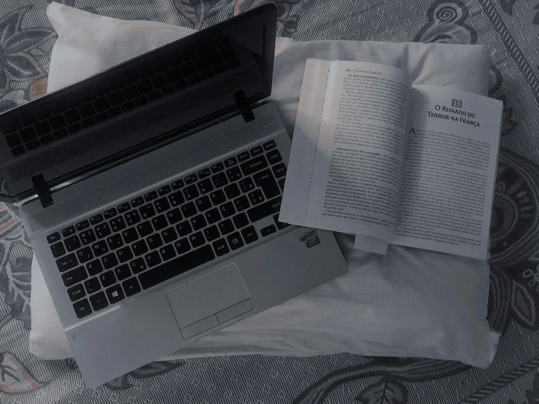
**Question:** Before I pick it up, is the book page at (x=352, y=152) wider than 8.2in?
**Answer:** no

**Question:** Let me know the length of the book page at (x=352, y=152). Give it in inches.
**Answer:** 8.4in

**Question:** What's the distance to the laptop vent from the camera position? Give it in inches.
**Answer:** 35.2in

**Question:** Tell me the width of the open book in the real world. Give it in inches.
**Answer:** 10.4in

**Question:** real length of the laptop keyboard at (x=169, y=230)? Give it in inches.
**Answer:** 11.6in

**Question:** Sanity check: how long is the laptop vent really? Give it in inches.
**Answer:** 12.8in

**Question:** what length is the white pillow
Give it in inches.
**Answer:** 27.7in

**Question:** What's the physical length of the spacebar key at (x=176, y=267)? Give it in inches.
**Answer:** 3.7in

